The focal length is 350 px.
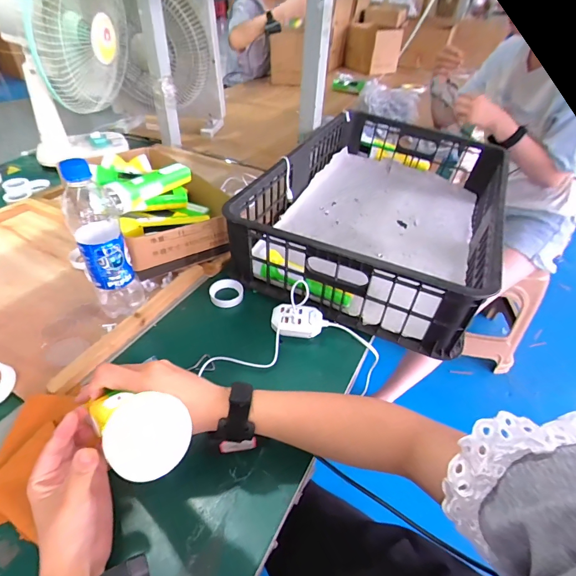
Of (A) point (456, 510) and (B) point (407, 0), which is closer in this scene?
(A) point (456, 510)

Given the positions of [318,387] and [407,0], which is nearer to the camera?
[318,387]

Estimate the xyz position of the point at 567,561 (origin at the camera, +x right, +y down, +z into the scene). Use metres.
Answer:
(0.164, 0.160, 0.205)

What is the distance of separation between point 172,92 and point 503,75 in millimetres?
1002

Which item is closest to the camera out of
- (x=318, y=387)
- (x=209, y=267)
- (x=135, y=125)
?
(x=318, y=387)

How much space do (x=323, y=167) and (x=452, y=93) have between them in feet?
1.82

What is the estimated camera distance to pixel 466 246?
29.56 inches

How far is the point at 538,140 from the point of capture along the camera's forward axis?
103.0 centimetres

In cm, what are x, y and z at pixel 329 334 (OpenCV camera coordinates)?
(6.4, 7.2, 53.5)

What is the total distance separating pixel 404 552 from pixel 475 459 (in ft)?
0.88

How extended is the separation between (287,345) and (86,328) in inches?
11.88

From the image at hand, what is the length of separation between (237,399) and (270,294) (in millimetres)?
280

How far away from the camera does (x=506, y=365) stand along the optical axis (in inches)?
61.99

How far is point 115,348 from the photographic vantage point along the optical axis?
48.7 centimetres

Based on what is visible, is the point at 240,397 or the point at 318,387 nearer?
the point at 240,397

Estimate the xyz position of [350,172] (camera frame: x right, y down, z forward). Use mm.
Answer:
(164, -303, 918)

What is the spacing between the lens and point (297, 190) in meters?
0.78

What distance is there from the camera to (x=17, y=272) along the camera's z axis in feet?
2.00

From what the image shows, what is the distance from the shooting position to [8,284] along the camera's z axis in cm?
58.8

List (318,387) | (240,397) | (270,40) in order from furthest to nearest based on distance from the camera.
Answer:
(270,40) > (318,387) > (240,397)

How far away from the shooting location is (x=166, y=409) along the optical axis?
0.798ft

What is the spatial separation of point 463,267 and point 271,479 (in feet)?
1.78

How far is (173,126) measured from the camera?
1.03m
